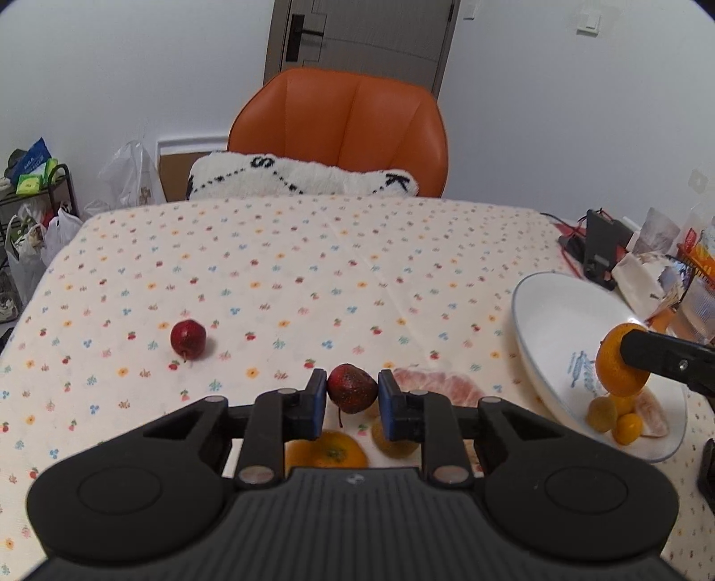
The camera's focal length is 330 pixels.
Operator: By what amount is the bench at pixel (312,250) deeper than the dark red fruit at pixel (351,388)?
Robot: 6.7 inches
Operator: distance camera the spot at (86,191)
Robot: 47.5 inches
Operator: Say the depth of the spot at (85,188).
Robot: 47.0 inches
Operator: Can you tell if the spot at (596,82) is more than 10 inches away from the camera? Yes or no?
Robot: yes
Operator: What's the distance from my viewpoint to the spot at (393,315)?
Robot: 10.2 inches
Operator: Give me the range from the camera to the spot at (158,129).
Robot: 47.1 inches
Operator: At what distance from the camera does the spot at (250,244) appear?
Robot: 11.9 inches
